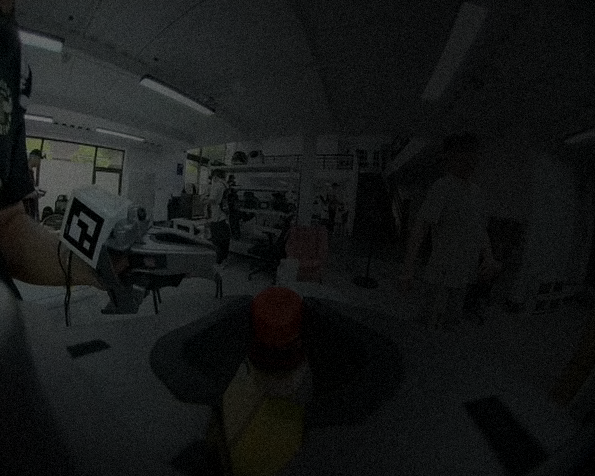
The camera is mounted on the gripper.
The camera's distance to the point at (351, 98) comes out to 2.06 m.
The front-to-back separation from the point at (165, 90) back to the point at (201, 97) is 0.69 m.
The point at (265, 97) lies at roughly 2.15 m from the camera.
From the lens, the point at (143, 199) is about 4.15 m away.
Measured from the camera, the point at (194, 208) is 2.75 m away.
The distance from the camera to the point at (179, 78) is 1.42 m.
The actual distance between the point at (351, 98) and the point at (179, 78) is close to 2.55 m.
